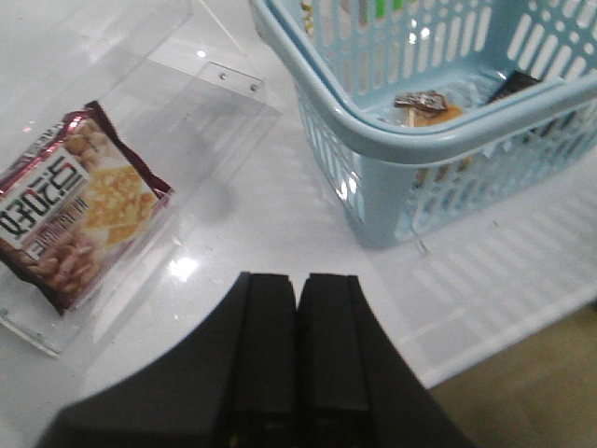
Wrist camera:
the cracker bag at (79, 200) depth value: 0.382 metres
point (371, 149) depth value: 0.274 metres
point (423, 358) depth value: 0.376 metres
